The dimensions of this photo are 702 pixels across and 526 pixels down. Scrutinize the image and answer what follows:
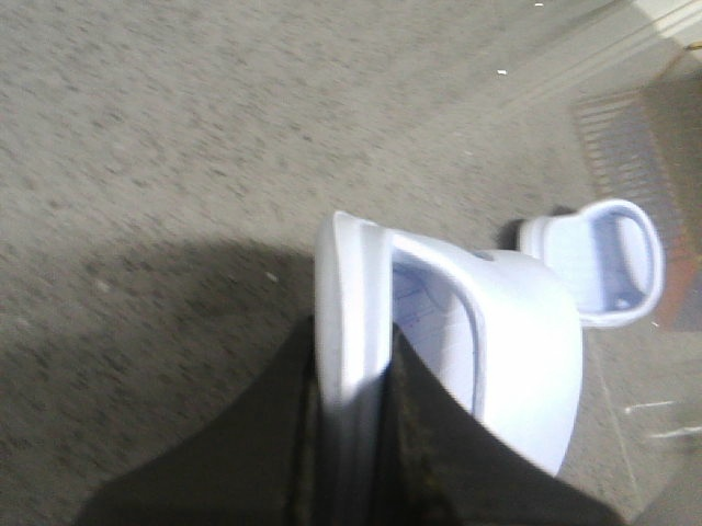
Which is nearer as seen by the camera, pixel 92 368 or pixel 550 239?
pixel 92 368

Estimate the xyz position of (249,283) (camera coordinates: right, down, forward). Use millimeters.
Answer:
(-44, 19, 230)

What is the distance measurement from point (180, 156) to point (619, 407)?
0.382m

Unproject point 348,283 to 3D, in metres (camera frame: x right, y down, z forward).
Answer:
(-0.001, 0.009, 0.112)

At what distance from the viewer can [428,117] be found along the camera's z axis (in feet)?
1.216

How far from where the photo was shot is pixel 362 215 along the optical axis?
293 mm

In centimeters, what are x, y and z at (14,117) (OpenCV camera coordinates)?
(-11.6, -4.2, 18.7)

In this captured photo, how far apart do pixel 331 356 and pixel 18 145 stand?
0.147m

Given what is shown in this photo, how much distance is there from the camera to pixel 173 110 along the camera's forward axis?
0.760ft

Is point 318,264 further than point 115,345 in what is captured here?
No

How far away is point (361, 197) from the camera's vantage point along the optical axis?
29.6 cm

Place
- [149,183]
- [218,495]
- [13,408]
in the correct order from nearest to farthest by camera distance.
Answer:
1. [218,495]
2. [13,408]
3. [149,183]

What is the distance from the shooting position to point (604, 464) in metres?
0.383

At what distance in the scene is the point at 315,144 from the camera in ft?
0.935

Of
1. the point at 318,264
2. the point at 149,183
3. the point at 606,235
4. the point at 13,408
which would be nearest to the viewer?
the point at 318,264

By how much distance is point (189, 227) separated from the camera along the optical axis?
8.61 inches

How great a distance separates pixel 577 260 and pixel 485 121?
129mm

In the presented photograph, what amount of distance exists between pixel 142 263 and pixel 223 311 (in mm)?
37

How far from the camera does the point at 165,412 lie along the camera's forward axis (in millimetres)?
189

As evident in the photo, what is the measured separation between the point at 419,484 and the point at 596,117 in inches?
24.83

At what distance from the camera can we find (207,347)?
208 mm

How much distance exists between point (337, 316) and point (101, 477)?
11.5 cm

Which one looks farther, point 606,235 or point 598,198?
point 598,198
